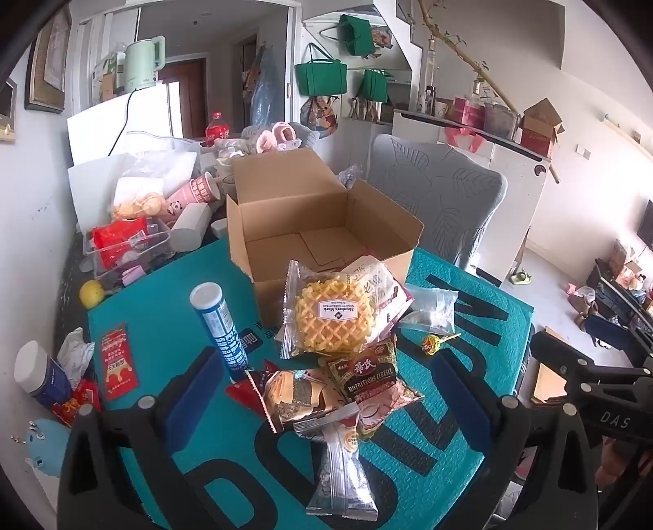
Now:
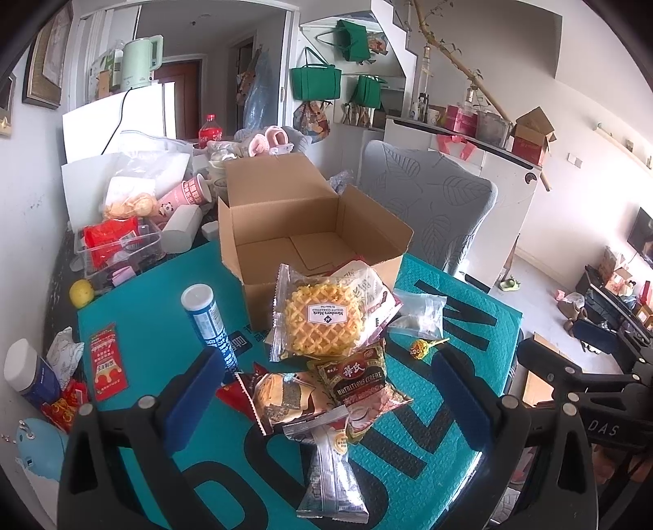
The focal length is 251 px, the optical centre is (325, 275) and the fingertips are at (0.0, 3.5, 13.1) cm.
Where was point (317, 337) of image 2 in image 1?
[328, 333]
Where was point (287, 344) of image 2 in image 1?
[298, 341]
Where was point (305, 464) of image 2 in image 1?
[316, 461]
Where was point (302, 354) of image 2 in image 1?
[313, 351]
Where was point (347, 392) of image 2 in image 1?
[358, 389]
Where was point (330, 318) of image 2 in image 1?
[341, 314]
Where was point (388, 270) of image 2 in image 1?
[399, 265]
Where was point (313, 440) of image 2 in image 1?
[323, 437]
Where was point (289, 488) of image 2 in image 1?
[299, 485]
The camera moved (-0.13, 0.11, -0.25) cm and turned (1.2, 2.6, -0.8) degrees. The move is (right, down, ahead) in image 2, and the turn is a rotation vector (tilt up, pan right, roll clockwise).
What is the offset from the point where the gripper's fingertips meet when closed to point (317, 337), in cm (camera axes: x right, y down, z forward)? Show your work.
Same point in image 1: (328, 333)
Lens distortion: small
Corrected for the turn = (328, 333) rotated by (-1.2, -2.6, 0.8) degrees = (316, 339)
Disparity in y = 339 - 337 = 2 px, too small to triangulate
Depth ≈ 26.4 cm
Right of the camera = (x - centre x) × depth / focal length = (317 - 325) × 26.4 / 251 = -0.8 cm
Down from the camera = (y - centre y) × depth / focal length = (337 - 275) × 26.4 / 251 = 6.5 cm
Offset = (right, down, depth) - fingertips = (-0.8, 6.5, 26.4) - (0.0, 3.5, 13.1) = (-0.8, 3.0, 13.3) cm
Would the fingertips close on that exact spot? no
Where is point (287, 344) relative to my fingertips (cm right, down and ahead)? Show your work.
Same point in image 1: (298, 341)
Lens distortion: small
Corrected for the turn = (298, 341) rotated by (-1.2, -2.6, 0.8) degrees = (285, 347)
Disparity in y = 347 - 344 = 3 px, too small to triangulate
Depth ≈ 26.4 cm
Right of the camera ≈ -4.2 cm
Down from the camera ≈ 7.5 cm
Offset = (right, down, depth) - fingertips = (-4.2, 7.5, 26.4) - (0.0, 3.5, 13.1) = (-4.2, 4.0, 13.3) cm
Would the fingertips close on that exact spot? no
